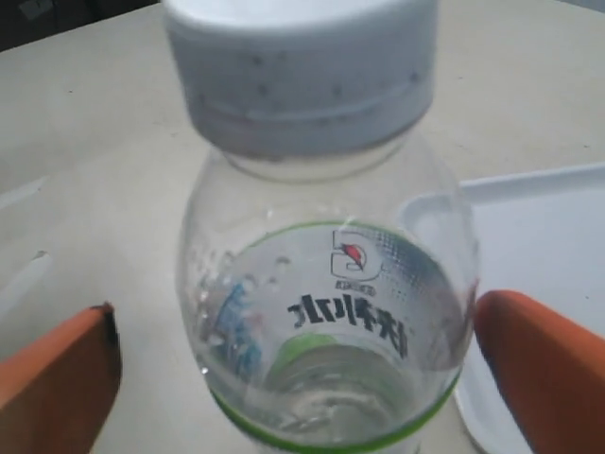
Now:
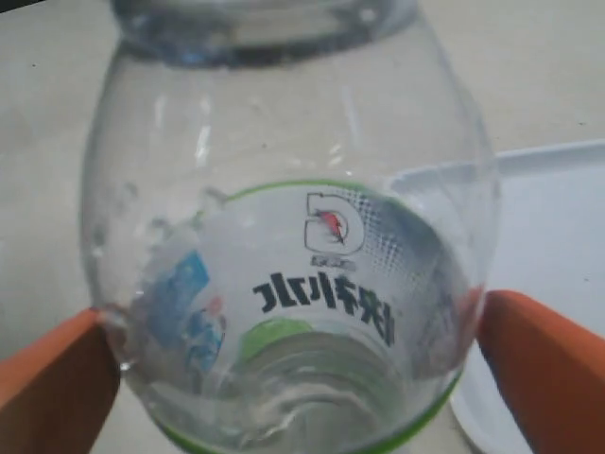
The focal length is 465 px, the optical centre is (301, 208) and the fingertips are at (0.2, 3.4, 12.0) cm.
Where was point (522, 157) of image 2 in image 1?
[527, 180]
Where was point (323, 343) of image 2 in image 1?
[345, 354]
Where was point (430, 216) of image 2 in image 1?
[432, 249]
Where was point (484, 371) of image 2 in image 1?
[485, 372]
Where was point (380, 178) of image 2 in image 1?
[391, 219]
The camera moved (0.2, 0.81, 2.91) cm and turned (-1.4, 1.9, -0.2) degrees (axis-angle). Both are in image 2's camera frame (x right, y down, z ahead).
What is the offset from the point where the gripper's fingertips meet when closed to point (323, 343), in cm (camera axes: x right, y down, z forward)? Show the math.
Match in image 1: (345, 354)
Lens distortion: small
With the camera's turn undone = (345, 354) rotated by (1.4, -1.9, 0.2) degrees = (329, 341)
Shift in x = 329 - 323 = 6 px, too small to triangulate
Depth ≈ 13.0 cm
Right of the camera = (x - centre x) * depth / focal length = (323 - 301) * 13.0 / 465 = 0.6 cm
Down from the camera = (y - centre y) * depth / focal length = (343 - 208) * 13.0 / 465 = 3.8 cm
Offset = (right, down, depth) - fingertips = (0.6, 3.8, 13.0) - (0.2, 3.4, 12.0) = (0.4, 0.4, 1.0) cm
If I closed now, would that point be between the fingertips? maybe
